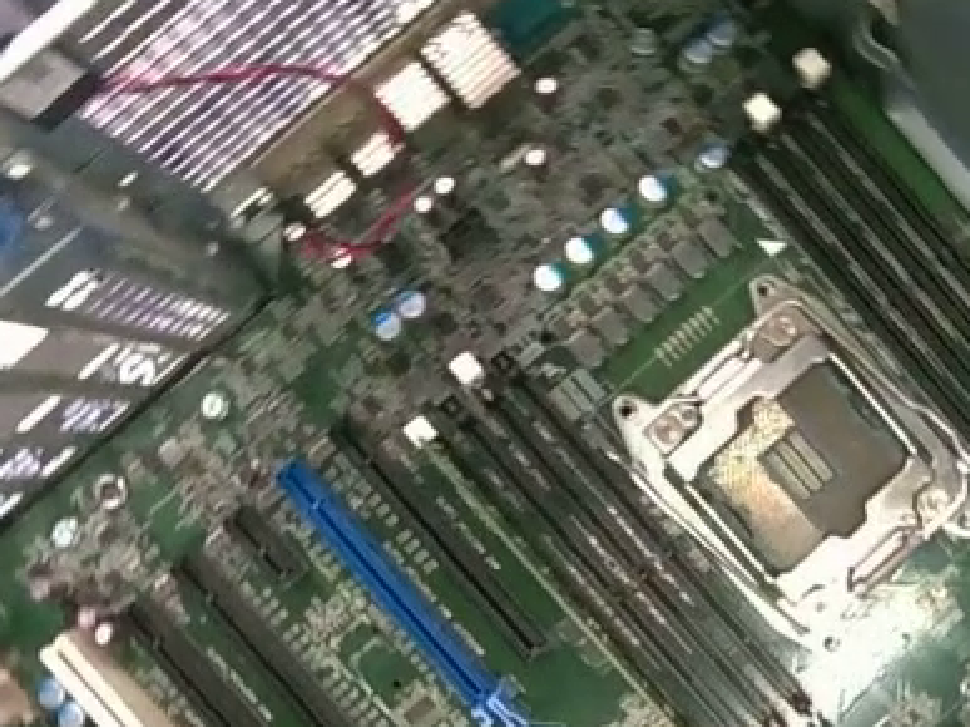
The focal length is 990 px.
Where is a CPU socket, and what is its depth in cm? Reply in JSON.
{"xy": [790, 452], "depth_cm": 30.5}
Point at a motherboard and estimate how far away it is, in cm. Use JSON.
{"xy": [667, 434], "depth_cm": 29.9}
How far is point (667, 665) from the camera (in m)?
0.300
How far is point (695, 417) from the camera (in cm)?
30.2
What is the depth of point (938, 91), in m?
0.284
